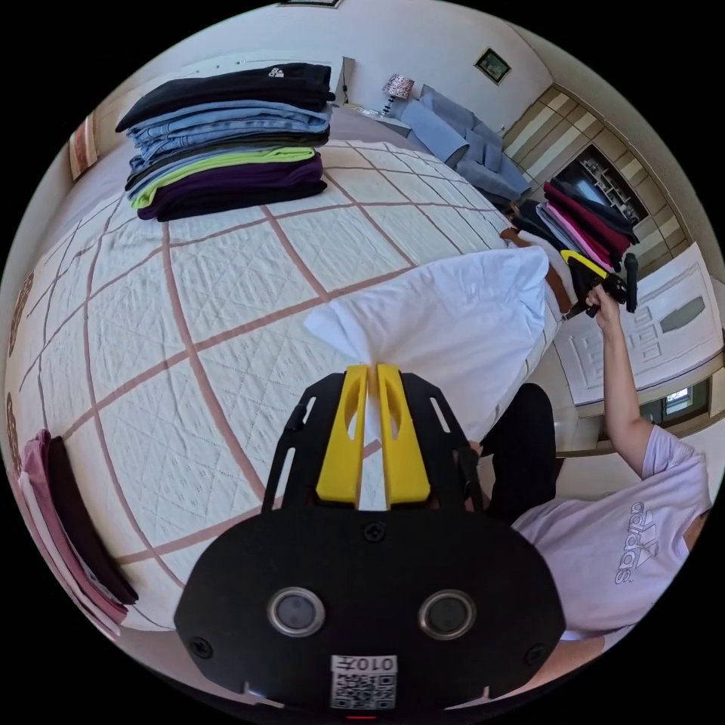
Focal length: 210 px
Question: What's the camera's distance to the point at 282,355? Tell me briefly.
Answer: The estimated depth of the point at 282,355 from the camera is 0.211 m.

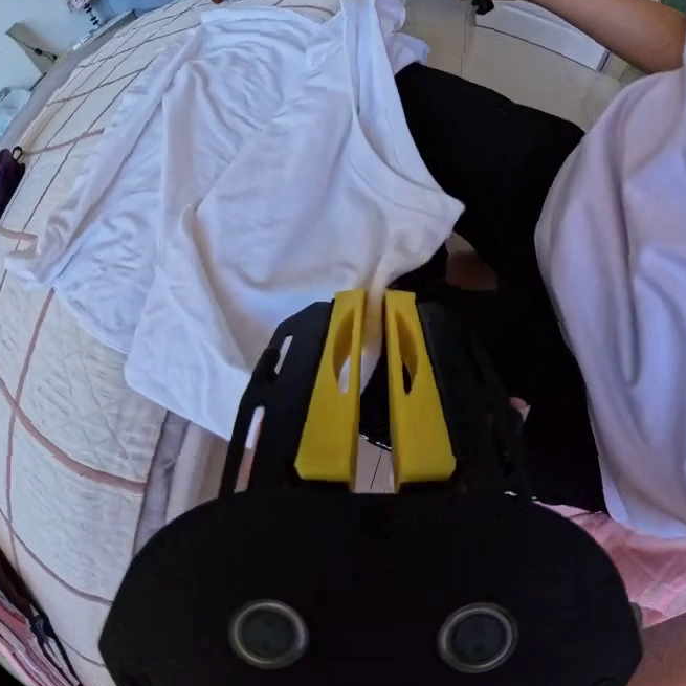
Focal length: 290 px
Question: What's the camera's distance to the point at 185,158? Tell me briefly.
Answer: The estimated depth of the point at 185,158 from the camera is 0.215 m.

